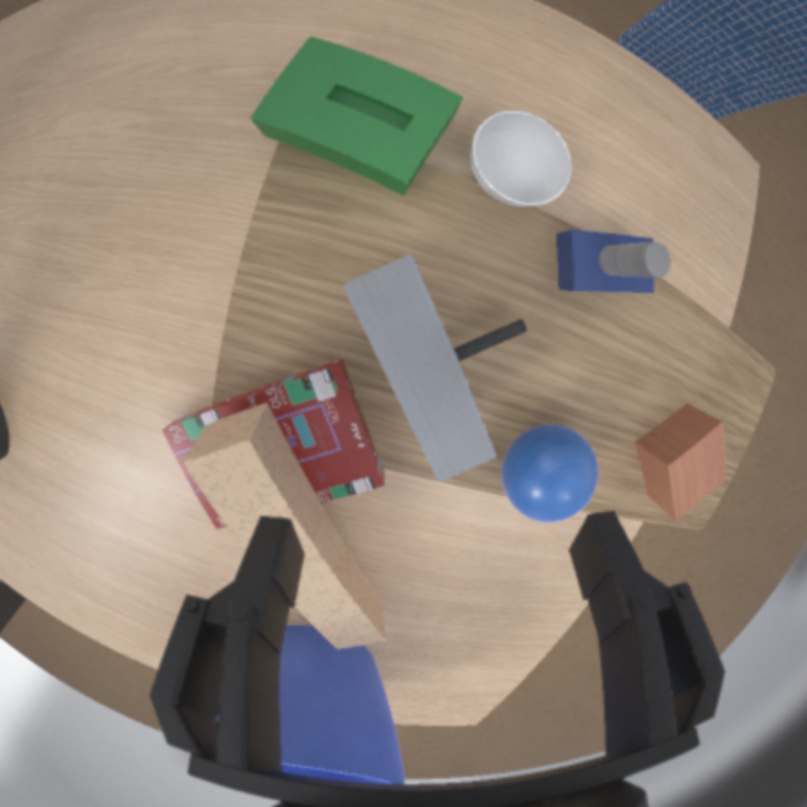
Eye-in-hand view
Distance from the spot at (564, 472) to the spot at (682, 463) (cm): 12.3
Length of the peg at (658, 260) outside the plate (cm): 4.8
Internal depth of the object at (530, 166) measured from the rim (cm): 2.0
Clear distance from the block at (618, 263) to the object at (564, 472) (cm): 8.7
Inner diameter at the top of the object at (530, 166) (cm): 6.1
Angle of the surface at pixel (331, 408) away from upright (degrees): 90
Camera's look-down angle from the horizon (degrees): 71
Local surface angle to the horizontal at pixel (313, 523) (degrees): 90
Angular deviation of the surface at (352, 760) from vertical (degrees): 1
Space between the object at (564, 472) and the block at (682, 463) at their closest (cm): 6.5
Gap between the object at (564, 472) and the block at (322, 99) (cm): 16.7
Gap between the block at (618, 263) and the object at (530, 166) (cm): 2.2
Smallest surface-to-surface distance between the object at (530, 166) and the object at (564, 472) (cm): 13.9
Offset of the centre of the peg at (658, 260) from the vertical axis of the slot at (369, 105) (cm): 17.4
